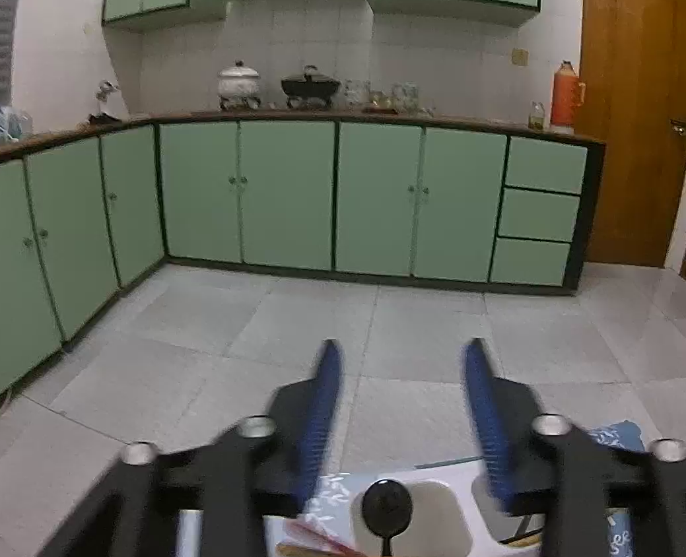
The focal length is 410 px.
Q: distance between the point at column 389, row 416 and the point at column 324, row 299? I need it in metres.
Around 0.736 m.
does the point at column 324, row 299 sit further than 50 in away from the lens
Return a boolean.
True
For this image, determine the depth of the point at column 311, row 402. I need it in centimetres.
Around 10.0 cm.
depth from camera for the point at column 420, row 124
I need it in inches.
Around 61.4 in.
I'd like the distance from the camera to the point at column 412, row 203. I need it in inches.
Around 67.4 in.
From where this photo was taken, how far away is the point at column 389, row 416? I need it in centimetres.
Around 114.3 cm.
